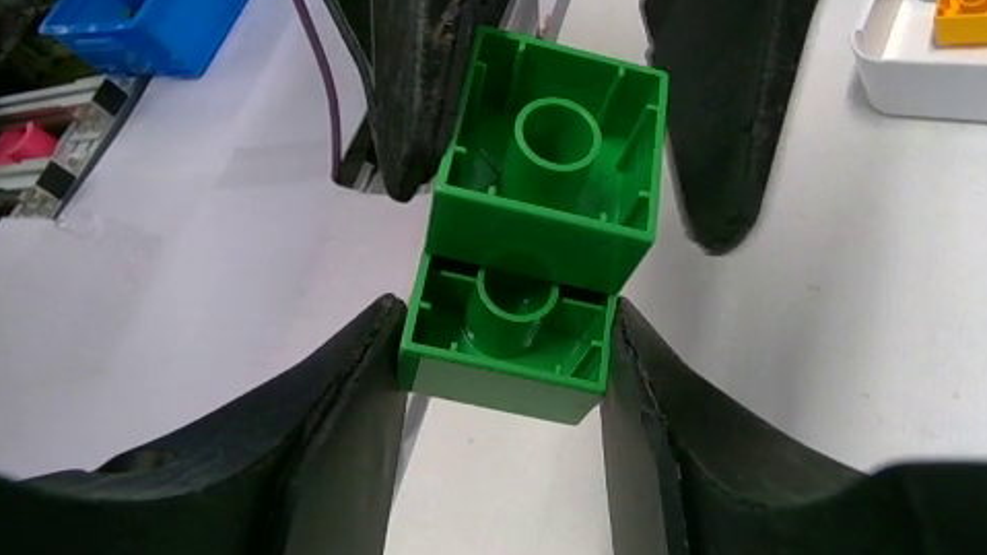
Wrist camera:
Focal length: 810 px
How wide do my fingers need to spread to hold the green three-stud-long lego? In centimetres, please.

3.1

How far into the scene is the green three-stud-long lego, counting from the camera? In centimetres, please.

12.1

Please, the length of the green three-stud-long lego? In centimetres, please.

6.1

